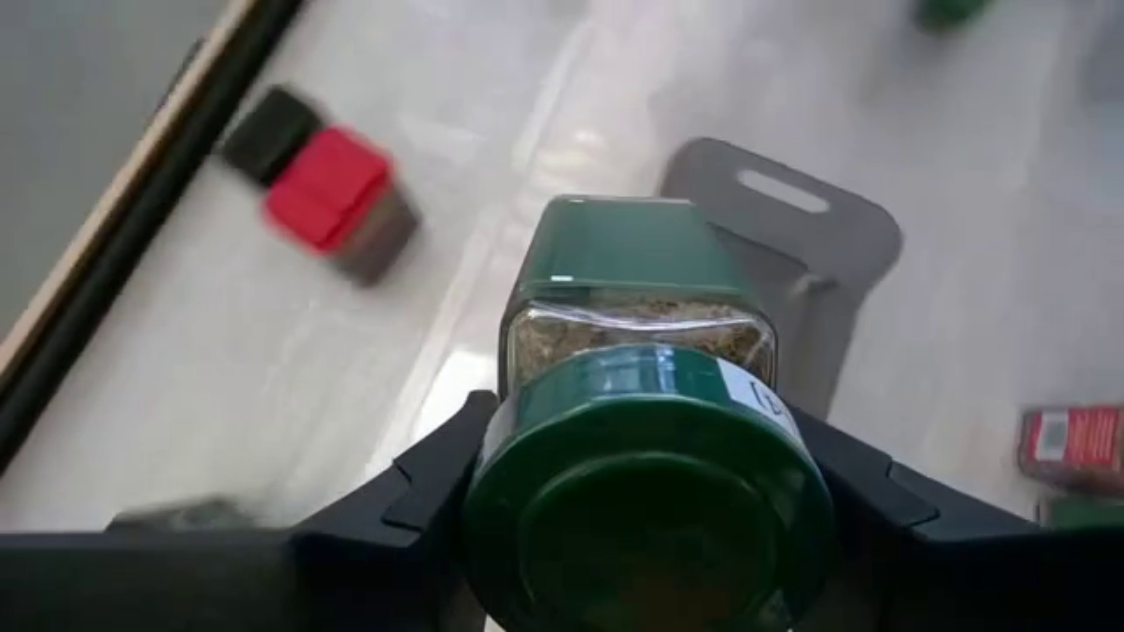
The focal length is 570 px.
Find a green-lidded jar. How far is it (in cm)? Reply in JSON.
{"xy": [650, 527], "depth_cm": 6.3}
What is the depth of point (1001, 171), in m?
0.419
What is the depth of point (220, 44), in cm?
39.0
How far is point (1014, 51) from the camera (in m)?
0.441
